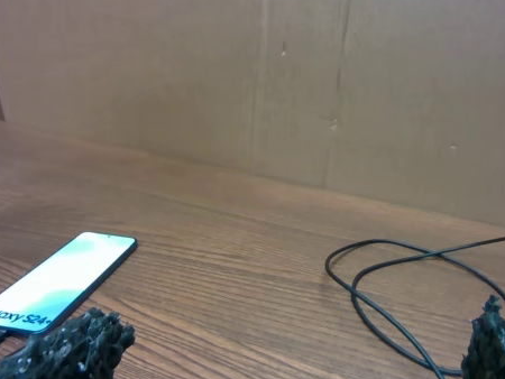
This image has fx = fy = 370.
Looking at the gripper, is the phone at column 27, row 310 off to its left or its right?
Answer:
left
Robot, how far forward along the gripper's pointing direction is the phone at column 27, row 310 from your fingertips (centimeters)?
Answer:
18.4 centimeters
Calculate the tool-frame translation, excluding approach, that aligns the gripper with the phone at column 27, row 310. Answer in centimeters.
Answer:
left: 24.9 centimeters and down: 16.0 centimeters
